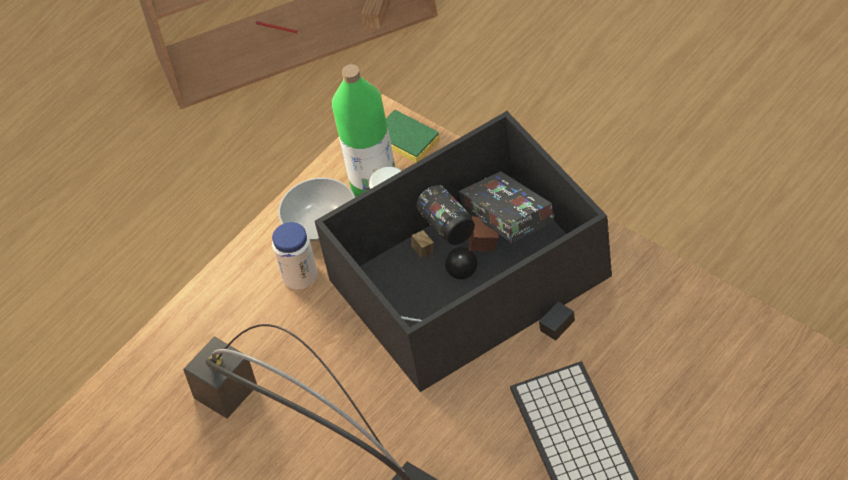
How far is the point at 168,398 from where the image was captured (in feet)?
11.897

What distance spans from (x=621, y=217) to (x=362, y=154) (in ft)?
3.684

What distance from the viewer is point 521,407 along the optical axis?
3.514m

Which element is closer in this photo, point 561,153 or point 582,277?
point 582,277

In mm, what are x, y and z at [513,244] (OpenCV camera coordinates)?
(159, 8, 3741)

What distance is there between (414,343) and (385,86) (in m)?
1.653

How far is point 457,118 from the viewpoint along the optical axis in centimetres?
494.0

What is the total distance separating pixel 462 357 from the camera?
3.576 m

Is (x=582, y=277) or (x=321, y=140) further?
(x=321, y=140)

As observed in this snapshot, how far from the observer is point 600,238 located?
3577mm

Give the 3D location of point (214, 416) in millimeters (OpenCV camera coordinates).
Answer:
(-356, 300, 3592)

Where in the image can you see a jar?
[445,215]

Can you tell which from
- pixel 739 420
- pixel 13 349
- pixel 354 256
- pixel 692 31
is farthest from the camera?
pixel 692 31

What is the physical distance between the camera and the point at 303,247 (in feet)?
12.014

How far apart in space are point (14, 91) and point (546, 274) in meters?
2.053

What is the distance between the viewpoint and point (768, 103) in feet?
15.938

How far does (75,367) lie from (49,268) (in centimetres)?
29.4

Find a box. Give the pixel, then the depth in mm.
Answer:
[507, 207], 3623 mm

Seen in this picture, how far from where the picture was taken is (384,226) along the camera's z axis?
3715mm
